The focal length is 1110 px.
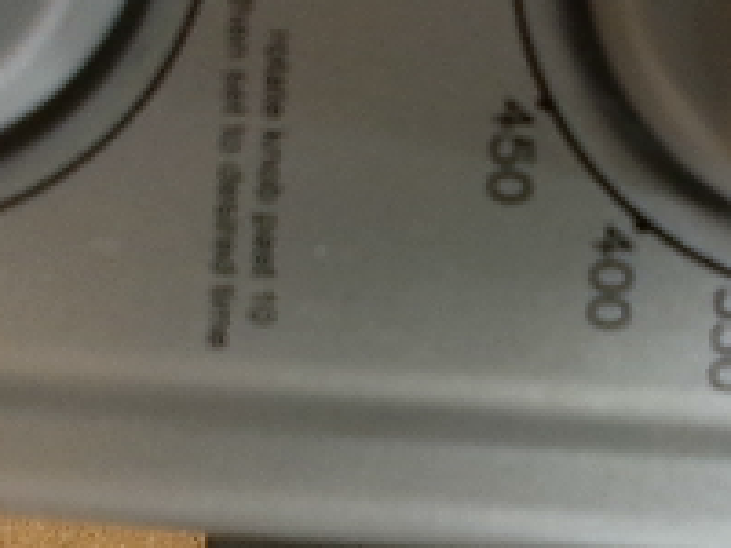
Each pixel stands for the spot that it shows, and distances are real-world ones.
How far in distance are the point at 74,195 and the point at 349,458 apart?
0.023 meters

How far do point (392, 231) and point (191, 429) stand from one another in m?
0.017

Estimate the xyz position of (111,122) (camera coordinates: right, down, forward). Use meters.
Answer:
(-0.016, -0.009, 0.071)

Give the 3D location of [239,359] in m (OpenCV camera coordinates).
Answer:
(-0.008, 0.005, 0.070)

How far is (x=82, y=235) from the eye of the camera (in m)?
0.071

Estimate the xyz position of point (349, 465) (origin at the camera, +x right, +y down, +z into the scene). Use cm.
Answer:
(-0.1, 1.2, 6.9)

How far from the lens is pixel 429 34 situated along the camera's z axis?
0.222ft

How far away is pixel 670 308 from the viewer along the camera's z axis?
67 mm

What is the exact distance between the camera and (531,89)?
0.067 meters

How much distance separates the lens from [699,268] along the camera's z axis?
0.218 ft

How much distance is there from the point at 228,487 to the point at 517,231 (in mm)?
24

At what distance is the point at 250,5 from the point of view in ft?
0.227

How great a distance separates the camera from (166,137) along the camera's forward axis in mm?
70

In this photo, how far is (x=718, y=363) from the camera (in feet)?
0.219

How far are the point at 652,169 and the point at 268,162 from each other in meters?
0.023

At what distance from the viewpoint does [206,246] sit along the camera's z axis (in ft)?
0.229

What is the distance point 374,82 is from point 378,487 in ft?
0.081
